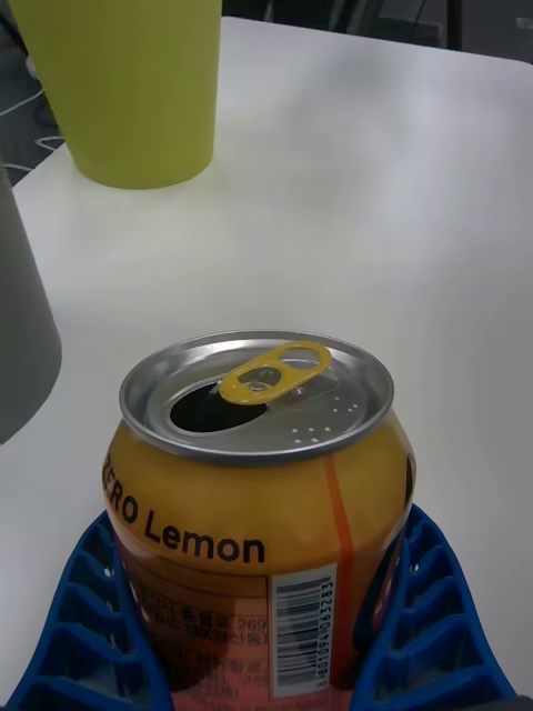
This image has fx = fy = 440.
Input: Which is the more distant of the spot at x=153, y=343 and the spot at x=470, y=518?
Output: The spot at x=153, y=343 is the farther one.
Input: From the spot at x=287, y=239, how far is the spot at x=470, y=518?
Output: I'd say 28.8 cm.
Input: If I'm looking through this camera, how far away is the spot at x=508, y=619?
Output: Looks like 23.4 cm.
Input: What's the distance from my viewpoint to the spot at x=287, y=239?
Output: The spot at x=287, y=239 sits about 42.8 cm away.
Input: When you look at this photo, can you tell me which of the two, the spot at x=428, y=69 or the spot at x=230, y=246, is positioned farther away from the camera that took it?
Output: the spot at x=428, y=69
